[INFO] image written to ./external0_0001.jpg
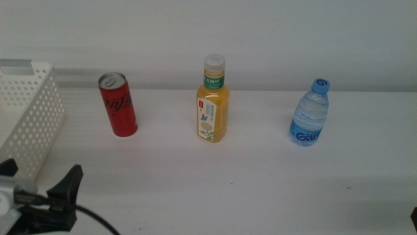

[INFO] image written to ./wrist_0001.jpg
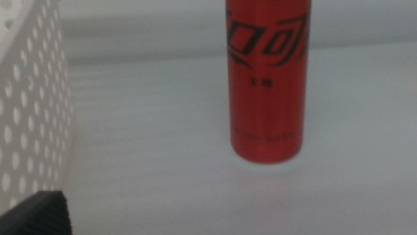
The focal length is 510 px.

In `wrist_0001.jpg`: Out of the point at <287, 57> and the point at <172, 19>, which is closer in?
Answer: The point at <287, 57>.
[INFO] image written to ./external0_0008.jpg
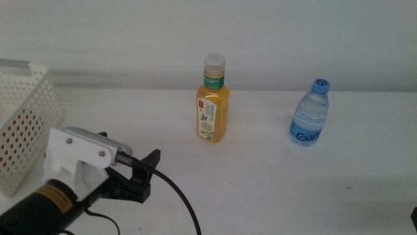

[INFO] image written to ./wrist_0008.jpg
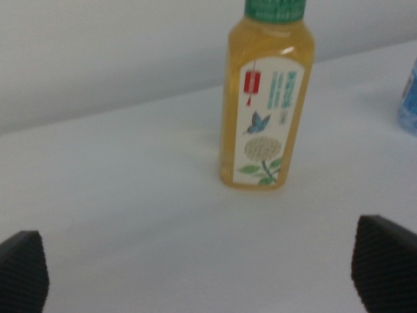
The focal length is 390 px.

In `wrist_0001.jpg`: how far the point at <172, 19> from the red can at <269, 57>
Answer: 24.5 cm.
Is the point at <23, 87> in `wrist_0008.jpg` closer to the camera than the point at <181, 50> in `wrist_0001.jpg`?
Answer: Yes.
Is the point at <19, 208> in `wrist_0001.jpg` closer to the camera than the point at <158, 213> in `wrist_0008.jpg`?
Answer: Yes.
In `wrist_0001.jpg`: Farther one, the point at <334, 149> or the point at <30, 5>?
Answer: The point at <334, 149>.
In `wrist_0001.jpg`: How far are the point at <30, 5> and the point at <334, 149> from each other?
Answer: 23.5 cm.
